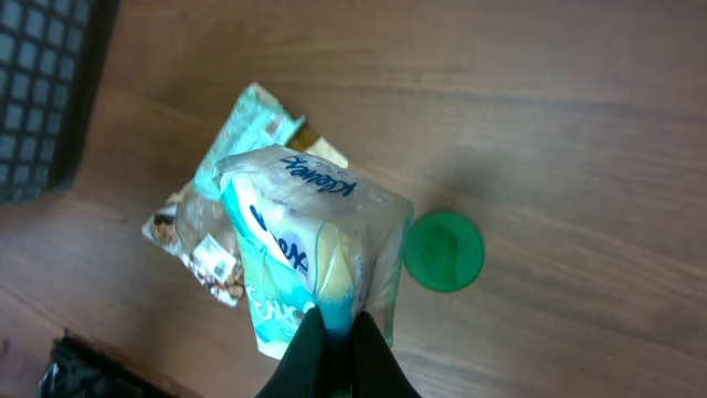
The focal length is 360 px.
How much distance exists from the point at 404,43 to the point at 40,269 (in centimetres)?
62.6

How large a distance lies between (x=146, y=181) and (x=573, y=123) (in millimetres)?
509

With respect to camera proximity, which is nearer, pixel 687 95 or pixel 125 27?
pixel 687 95

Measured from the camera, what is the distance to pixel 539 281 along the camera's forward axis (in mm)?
340

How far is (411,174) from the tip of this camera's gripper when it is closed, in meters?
0.29

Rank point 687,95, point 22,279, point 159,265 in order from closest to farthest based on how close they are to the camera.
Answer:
1. point 687,95
2. point 159,265
3. point 22,279

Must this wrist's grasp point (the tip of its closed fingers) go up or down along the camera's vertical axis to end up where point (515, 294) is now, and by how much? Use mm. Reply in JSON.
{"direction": "down", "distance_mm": 60}

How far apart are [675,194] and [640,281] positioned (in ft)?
0.27

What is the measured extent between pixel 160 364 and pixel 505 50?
0.56 meters

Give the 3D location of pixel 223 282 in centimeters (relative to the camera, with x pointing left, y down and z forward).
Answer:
(14.6, 9.8, 41.2)

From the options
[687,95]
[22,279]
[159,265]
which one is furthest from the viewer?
[22,279]

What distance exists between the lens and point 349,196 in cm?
10.3

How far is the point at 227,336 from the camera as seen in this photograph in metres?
0.45

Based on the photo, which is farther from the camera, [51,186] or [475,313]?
[51,186]

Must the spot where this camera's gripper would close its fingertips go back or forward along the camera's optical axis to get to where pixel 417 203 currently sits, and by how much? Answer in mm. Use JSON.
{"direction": "forward", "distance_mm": 279}

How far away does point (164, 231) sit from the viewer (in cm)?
43.5

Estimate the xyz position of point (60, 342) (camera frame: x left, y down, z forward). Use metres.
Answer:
(0.423, 0.212, 0.518)

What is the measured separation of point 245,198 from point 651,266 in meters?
0.37

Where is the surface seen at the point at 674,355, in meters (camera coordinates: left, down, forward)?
(-0.282, 0.138, 0.309)

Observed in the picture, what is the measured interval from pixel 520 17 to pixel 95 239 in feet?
1.99

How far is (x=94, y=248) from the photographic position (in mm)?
513

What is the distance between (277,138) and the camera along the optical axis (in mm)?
383

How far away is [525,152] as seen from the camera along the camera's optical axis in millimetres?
343

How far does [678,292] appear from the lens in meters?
0.31

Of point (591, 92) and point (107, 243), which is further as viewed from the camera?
point (107, 243)

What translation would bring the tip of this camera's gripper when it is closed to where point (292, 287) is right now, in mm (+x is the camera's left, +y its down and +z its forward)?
(17, -8, 10)

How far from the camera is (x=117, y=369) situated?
1.599ft
